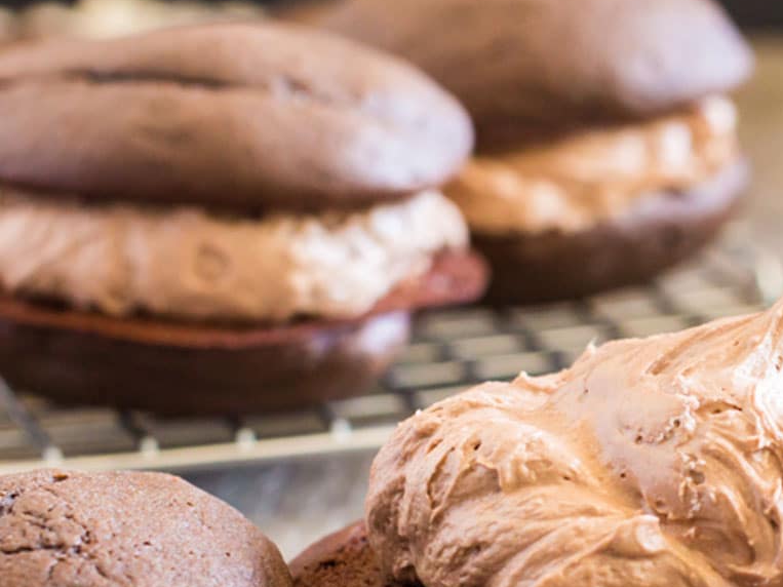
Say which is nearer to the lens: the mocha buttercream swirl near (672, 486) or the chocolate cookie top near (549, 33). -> The mocha buttercream swirl.
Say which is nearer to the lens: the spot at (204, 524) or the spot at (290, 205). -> The spot at (204, 524).
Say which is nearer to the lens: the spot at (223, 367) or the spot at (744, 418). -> The spot at (744, 418).
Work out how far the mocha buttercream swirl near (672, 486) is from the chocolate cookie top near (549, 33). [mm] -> 198 mm.
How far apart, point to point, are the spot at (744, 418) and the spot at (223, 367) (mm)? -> 132 mm.
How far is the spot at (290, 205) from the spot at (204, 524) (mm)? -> 107 mm.
